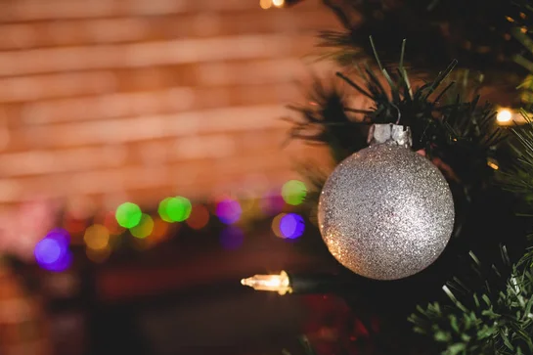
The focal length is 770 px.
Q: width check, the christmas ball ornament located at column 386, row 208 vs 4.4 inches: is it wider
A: No.
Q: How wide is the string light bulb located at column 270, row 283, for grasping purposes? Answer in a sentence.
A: That'd be about 0.3 inches.
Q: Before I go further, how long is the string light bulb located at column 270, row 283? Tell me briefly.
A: around 0.9 inches
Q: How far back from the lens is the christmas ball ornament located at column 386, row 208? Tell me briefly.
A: About 12.0 inches.
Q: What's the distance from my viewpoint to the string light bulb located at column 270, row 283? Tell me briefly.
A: Depth: 13.9 inches.
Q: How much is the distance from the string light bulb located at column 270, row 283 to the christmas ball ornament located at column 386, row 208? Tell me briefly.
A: Around 3.0 inches, point to point.
